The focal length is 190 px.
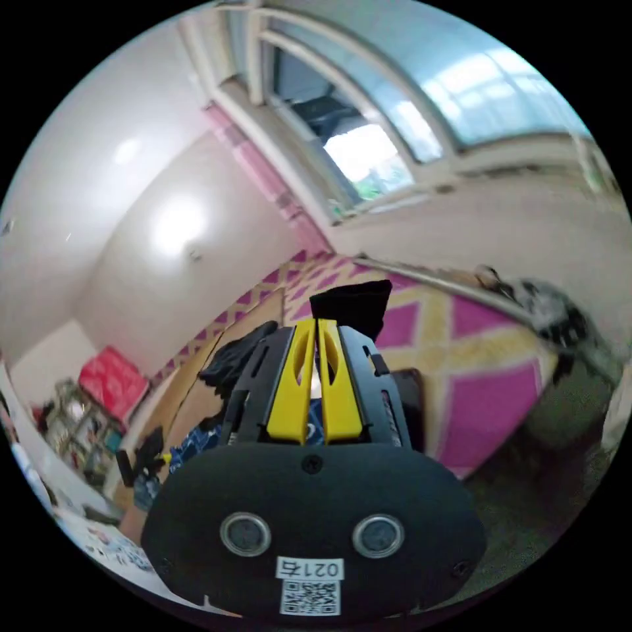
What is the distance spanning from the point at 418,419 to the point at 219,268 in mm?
2236

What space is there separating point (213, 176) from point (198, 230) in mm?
673

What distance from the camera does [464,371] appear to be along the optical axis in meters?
0.28

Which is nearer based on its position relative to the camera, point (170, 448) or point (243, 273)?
point (170, 448)

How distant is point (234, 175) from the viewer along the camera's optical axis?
1616 mm

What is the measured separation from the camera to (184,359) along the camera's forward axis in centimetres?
211.3

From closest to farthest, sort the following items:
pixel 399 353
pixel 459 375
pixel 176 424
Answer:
1. pixel 459 375
2. pixel 399 353
3. pixel 176 424

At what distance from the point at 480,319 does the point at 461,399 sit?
0.20 m

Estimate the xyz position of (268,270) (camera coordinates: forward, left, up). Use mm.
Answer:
(2010, 549, 561)

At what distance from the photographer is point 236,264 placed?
1.94m

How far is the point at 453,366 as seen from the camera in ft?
1.01

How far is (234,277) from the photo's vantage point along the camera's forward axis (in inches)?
77.95

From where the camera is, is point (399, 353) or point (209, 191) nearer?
point (399, 353)

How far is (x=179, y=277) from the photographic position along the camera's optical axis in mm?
1861

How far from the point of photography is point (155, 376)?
7.092 feet

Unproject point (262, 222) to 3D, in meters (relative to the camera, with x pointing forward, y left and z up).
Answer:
(1.848, 0.607, 1.089)

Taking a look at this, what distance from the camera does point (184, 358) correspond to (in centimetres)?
211.6

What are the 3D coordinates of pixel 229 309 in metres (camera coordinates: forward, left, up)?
(1.992, 1.002, 0.135)

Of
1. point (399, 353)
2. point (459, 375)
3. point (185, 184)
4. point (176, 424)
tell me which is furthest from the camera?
point (185, 184)

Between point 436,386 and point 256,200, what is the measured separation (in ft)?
7.38

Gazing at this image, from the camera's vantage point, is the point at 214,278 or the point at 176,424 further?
the point at 214,278

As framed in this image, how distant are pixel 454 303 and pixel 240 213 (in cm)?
215.3

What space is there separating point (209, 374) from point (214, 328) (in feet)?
5.38
